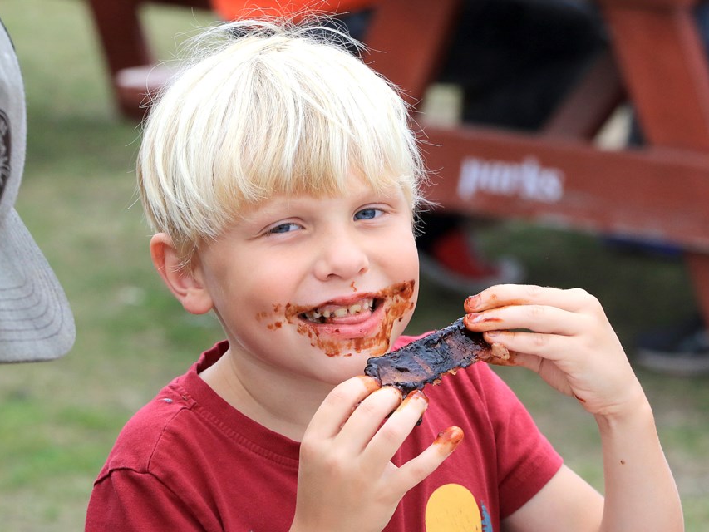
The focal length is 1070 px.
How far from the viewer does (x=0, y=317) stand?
5.94 feet

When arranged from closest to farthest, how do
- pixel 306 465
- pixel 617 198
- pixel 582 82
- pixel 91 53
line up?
pixel 306 465 < pixel 617 198 < pixel 582 82 < pixel 91 53

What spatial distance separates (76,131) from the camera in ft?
27.4

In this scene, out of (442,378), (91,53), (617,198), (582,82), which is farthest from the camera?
(91,53)

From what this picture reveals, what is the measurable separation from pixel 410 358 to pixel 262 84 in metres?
0.47

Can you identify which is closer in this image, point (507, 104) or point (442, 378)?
point (442, 378)

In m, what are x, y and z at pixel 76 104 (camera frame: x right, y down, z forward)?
(-2.36, -1.37, 9.13)

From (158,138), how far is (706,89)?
2.87 metres

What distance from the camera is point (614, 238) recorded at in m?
6.07

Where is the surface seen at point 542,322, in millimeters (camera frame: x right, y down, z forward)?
(269, 82, 1539)

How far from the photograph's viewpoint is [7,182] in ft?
5.99

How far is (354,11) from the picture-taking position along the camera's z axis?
4.86 metres

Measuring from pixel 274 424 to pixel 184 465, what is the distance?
167mm

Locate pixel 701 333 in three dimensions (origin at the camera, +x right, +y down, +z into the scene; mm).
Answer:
(1529, 299, 4729)

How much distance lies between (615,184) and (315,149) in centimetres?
283

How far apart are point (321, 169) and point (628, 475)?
67cm

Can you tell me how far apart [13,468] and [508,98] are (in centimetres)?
317

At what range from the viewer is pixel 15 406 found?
4113mm

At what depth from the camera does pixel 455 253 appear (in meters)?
5.59

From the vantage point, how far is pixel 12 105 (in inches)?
70.6

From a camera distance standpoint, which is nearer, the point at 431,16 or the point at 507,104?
the point at 431,16

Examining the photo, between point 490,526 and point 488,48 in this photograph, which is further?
point 488,48

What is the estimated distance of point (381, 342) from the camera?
1629 mm
